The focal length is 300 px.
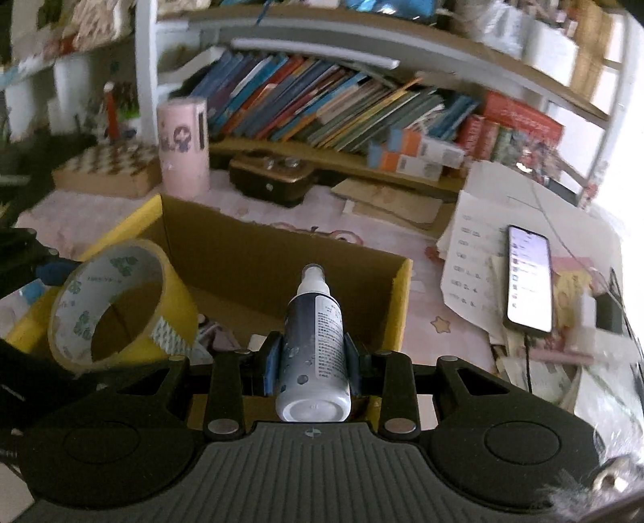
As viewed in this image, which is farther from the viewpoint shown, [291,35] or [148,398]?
[291,35]

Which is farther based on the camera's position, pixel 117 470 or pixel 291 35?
pixel 291 35

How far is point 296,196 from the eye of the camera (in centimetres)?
46.2

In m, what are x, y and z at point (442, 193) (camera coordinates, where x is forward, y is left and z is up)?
(0.527, -0.254, 0.141)

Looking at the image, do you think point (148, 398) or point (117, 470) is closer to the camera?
point (117, 470)

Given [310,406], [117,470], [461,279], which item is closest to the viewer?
[117,470]

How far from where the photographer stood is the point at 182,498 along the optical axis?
0.035 m

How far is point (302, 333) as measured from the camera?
122 millimetres

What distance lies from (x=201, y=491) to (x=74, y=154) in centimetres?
79.0

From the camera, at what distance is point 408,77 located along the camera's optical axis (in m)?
0.506

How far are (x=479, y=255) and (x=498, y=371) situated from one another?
157 millimetres

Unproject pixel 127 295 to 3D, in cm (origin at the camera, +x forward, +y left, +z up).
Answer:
(17.8, 12.5, -1.9)

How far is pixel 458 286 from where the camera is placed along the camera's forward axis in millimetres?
344

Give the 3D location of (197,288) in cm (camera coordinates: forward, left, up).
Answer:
(32.6, 12.8, -2.4)

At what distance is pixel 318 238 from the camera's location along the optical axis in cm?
23.1

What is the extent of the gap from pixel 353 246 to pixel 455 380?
162 mm

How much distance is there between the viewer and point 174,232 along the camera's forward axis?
10.95 inches

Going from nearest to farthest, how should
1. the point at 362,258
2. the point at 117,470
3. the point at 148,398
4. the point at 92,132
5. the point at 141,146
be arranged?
the point at 117,470 → the point at 148,398 → the point at 362,258 → the point at 141,146 → the point at 92,132

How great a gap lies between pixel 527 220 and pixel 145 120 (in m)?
0.724

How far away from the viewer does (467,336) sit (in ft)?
1.022

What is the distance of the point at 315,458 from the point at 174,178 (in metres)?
0.479

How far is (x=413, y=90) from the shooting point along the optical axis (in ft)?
1.571

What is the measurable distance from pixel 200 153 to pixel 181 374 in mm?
432
